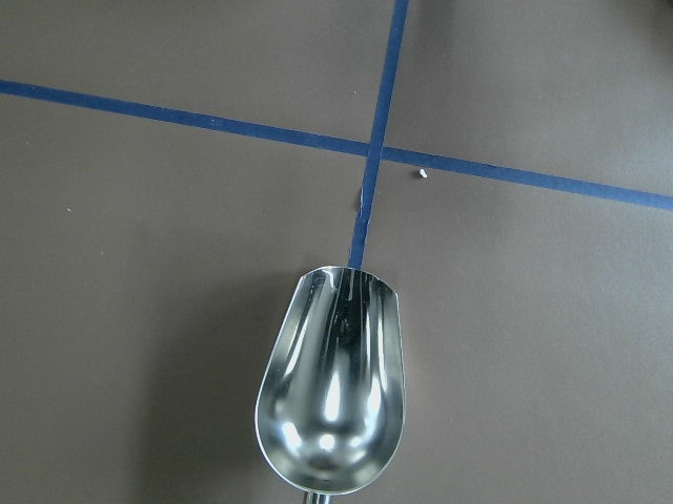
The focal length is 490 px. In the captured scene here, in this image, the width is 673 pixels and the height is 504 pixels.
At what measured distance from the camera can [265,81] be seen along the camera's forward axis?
363 millimetres

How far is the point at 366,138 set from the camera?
1.190 ft

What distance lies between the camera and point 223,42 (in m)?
0.36

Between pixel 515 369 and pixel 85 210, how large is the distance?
0.34 meters

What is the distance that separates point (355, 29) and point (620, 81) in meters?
0.20

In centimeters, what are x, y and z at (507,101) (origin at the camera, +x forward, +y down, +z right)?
(36.5, -11.2, 12.7)

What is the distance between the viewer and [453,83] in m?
0.36

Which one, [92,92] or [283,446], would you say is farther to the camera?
[92,92]

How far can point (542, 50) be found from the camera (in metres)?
0.37

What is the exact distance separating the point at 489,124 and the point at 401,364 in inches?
7.47

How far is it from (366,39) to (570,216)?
202 mm

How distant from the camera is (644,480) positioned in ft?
1.17

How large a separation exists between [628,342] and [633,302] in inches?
1.18

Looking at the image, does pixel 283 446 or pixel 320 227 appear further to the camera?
pixel 320 227

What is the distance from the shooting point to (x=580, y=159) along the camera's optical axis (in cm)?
36.4

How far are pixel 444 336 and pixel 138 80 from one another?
29.7 centimetres

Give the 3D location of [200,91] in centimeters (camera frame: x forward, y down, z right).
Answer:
(36.2, -11.8, -10.2)

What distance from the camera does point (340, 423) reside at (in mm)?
332

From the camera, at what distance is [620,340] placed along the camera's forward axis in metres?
0.36

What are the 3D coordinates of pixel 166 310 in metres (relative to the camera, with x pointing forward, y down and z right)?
(0.356, 0.044, -0.125)
